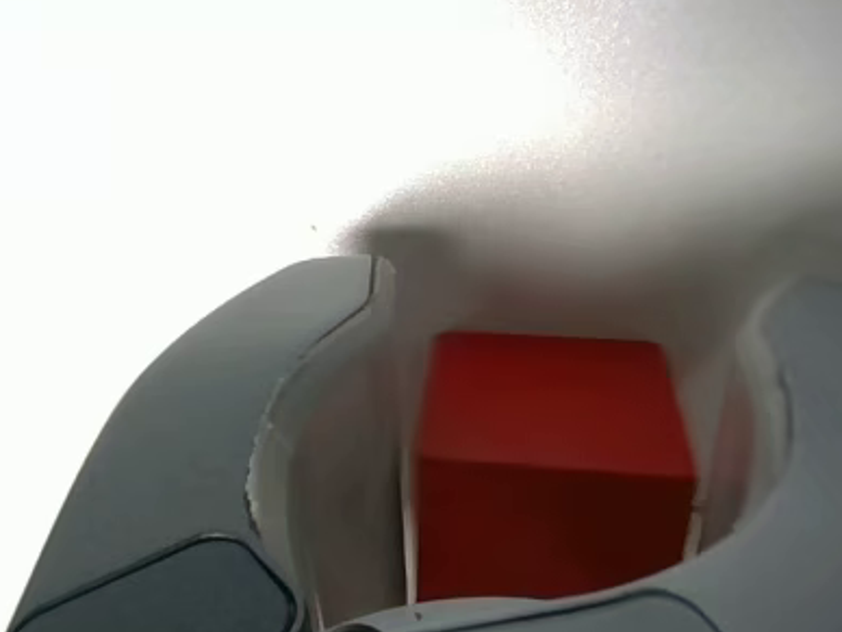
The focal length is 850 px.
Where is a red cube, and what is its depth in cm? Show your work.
Pixel: (554, 457)
Edges: (415, 467), (690, 459)
Apparent size = √((690 − 415)² + (467 − 459)²) = 275 px
Actual size ≈ 3.9 cm
Distance = focal length × actual size ÷ apparent size = 850 × 3.9 ÷ 275 = 12.1 cm
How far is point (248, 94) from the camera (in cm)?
14.2
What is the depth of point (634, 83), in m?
0.13
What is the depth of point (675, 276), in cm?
14.5
